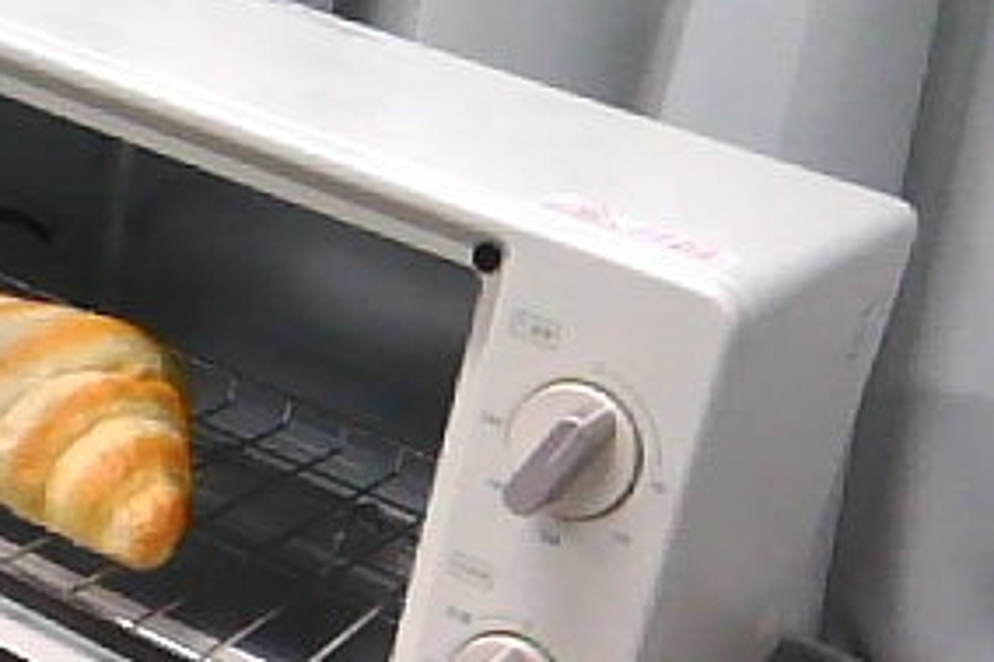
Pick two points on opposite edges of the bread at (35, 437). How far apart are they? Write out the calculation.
Real size ≈ 6.3 cm
Edge pixels: (4, 504), (93, 317)
Size in pixels = sqrt((93 - 4)^2 + (504 - 317)^2) = 207 px
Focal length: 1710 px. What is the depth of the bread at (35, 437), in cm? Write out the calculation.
Depth = focal length * real size / size in pixels = 1710 * 6.3 / 207 = 52.0 cm
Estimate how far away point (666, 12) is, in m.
0.748
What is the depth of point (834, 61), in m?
0.674
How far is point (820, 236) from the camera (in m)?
0.496
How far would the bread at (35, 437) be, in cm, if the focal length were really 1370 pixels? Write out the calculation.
Depth = focal length * real size / size in pixels = 1370 * 6.3 / 207 = 41.7 cm
